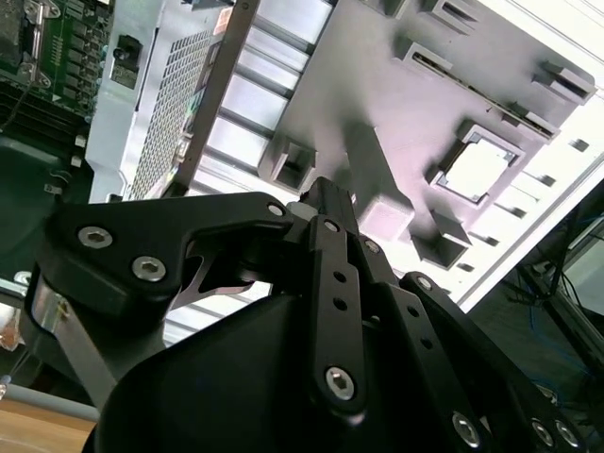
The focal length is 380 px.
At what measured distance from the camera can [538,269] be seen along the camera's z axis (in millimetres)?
1377

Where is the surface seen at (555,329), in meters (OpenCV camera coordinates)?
(1.104, 0.461, 1.603)

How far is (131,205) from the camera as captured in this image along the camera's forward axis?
90mm

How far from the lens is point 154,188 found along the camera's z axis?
0.890 ft

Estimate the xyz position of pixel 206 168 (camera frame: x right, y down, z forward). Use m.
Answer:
(-0.090, -0.053, 0.357)

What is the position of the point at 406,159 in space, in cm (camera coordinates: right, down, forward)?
(9.6, -5.9, 34.1)

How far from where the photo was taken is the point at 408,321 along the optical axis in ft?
0.298

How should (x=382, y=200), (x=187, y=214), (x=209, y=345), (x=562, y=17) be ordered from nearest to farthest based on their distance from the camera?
(x=209, y=345)
(x=187, y=214)
(x=382, y=200)
(x=562, y=17)

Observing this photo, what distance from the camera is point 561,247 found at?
3.718 feet

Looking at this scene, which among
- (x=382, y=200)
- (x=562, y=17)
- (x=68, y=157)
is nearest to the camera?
(x=382, y=200)

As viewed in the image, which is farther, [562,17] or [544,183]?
[544,183]

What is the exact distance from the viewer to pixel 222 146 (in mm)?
345

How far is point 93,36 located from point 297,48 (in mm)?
155

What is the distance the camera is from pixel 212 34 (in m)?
0.243

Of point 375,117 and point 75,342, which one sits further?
point 375,117

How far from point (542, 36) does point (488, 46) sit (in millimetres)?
40

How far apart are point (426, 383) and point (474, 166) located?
295mm

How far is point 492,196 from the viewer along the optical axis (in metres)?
0.359

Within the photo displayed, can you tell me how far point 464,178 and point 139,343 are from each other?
32.2cm

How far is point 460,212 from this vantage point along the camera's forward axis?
370 mm

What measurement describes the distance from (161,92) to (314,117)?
0.162 m

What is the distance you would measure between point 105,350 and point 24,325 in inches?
1.30

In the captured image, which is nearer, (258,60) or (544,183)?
(258,60)
